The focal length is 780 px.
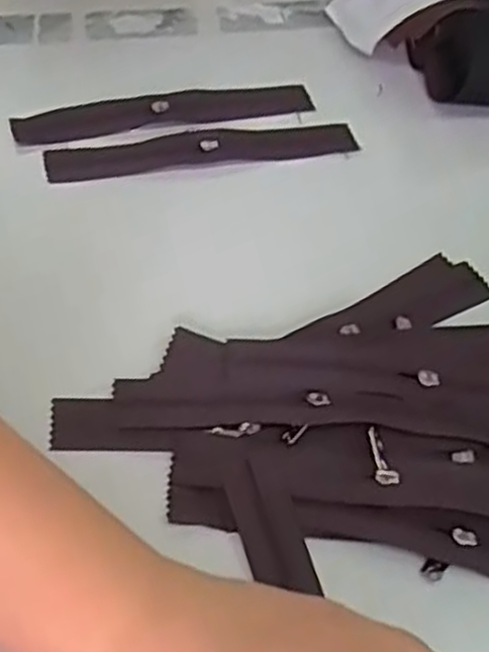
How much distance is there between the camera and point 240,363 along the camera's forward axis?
0.37m

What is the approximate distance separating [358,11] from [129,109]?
17.8 centimetres

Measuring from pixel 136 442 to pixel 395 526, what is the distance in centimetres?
11.7

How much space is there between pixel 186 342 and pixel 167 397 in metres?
0.03

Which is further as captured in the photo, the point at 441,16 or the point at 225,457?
the point at 441,16

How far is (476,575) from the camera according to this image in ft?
1.11

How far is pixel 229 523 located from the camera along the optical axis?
0.34 metres

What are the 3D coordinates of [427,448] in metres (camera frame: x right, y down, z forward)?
(0.081, 0.055, 0.360)

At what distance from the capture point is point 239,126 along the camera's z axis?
47.7cm

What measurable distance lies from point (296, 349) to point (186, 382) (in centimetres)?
5.7

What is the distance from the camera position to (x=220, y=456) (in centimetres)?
34.9

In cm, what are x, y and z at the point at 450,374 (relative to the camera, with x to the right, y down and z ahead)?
(9.9, 2.4, 39.3)

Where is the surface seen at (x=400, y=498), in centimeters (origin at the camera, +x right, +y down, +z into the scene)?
(6.6, 7.5, 34.4)

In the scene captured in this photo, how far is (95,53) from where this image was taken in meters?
0.49

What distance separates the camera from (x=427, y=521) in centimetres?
34.3

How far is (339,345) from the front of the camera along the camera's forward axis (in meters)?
0.39

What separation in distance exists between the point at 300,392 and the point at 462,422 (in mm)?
76

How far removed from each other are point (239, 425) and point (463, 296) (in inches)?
5.97

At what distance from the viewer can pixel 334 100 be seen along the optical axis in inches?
19.88
